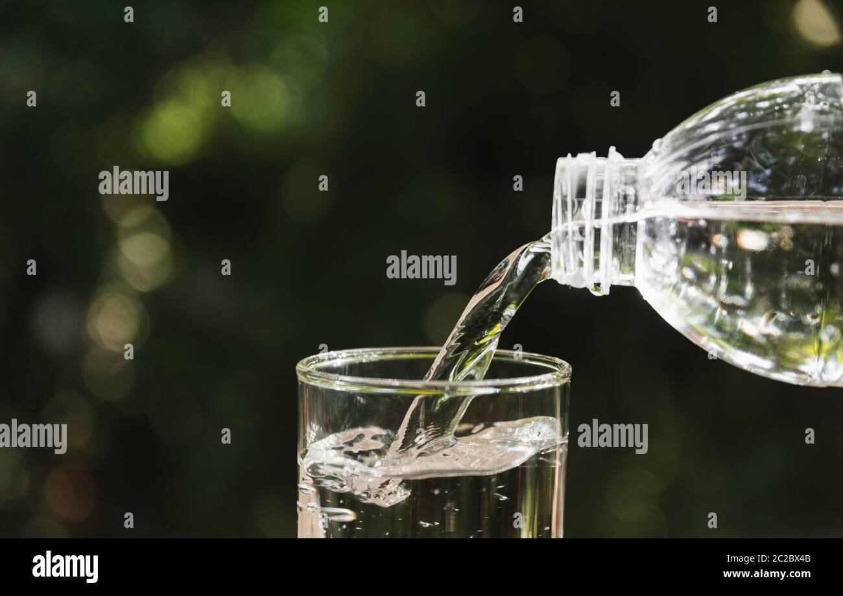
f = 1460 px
How far would I have to move to get from the threaded bottle neck ridge at pixel (594, 221) to the glass rim at pixel (422, 386) in a straight line?
(1) 68 millimeters
(2) 316 millimeters
(3) 147 millimeters
(4) 681 millimeters
(1)
bigger one? the threaded bottle neck ridge at pixel (594, 221) vs the glass rim at pixel (422, 386)
(1) the glass rim
(2) the threaded bottle neck ridge
(1)
How far away does the drinking glass at pixel (447, 453) sit from the point where this was shot?
(1) 147 millimeters
(2) 296 millimeters
(2)
depth of the threaded bottle neck ridge at pixel (594, 221)
(1) 196 millimeters
(2) 117 millimeters
(3) 329 millimeters
(3)
